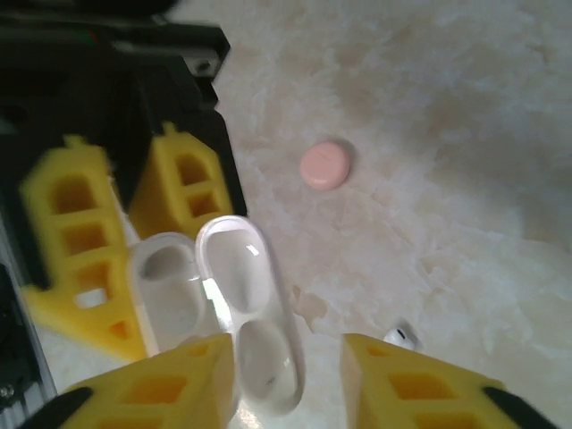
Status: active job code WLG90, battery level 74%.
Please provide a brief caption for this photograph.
Robotic grippers above a marbled surface
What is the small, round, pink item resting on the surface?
It is a small pink disc that resembles a bottle cap or a tablet.
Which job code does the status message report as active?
The active job code is WLG90.
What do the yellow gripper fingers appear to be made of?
Plastic or a similar flexible material
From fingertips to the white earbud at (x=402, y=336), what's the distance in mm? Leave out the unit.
206
